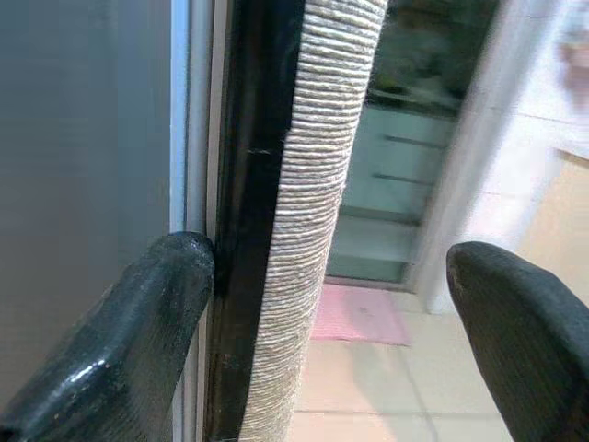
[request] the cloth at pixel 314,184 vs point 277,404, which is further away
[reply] Point 277,404.
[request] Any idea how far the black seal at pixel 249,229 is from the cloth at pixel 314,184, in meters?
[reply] About 0.018 meters.
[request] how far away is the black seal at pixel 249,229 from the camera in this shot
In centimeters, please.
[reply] About 8.3 centimeters.
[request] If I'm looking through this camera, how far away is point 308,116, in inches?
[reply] About 2.8 inches.
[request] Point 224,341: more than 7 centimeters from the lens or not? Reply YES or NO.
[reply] YES.
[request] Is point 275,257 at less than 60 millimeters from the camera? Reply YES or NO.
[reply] NO.
